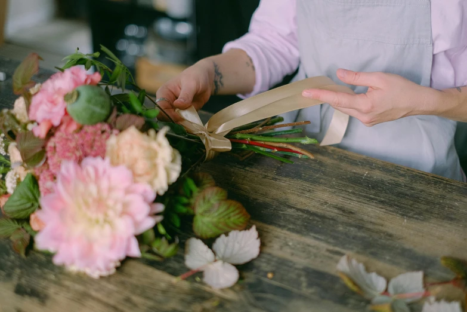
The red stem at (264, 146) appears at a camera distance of 74.2 cm.
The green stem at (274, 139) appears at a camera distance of 74.1 cm.
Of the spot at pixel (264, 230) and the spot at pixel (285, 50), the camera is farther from the spot at pixel (285, 50).
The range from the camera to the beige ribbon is 74.3 cm.
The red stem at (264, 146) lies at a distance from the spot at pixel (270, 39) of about 28.4 cm.
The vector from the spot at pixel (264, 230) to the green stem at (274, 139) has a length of 14.2 cm.
